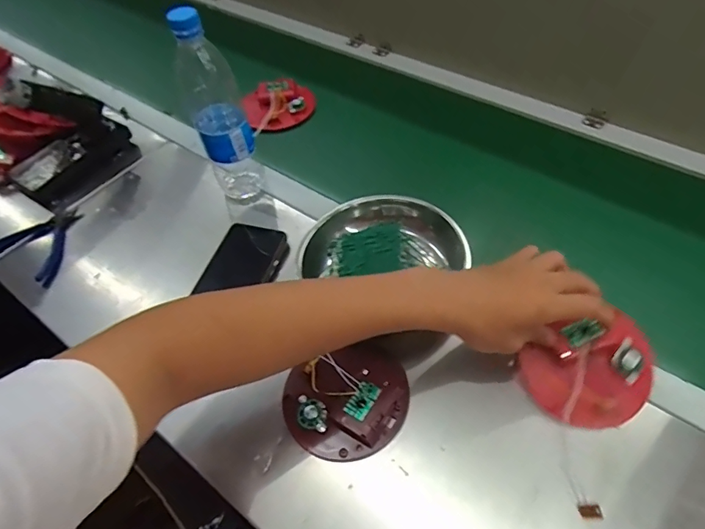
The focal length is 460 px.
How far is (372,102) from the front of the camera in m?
1.130

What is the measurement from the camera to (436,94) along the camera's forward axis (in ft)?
3.757

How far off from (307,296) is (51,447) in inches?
7.59

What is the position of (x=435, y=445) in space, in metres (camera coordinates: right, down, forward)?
(0.077, 0.166, 0.412)

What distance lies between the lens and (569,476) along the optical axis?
1.250ft

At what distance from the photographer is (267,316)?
37.4cm

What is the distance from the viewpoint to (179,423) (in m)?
0.449

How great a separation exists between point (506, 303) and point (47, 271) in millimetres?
565

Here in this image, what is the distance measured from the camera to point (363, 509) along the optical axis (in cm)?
39.3

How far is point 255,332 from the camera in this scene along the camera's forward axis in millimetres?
374

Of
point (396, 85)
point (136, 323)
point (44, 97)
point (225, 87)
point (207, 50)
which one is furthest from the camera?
point (396, 85)

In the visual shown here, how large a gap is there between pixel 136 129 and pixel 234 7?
1.380 ft

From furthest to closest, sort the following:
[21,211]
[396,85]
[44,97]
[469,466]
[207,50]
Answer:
[396,85]
[21,211]
[44,97]
[207,50]
[469,466]

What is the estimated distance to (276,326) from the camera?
0.376m

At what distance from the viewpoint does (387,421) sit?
16.76 inches

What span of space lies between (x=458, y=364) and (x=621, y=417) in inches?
6.65

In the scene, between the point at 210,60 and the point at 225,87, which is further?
the point at 225,87

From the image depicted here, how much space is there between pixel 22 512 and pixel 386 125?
111.1cm

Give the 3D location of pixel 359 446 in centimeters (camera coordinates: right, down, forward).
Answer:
(0.7, 16.8, 41.7)

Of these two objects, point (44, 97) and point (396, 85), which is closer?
point (44, 97)

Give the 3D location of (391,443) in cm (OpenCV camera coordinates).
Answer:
(3.7, 16.7, 41.9)

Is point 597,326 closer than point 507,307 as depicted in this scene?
No

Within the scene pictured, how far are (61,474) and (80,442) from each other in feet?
0.057
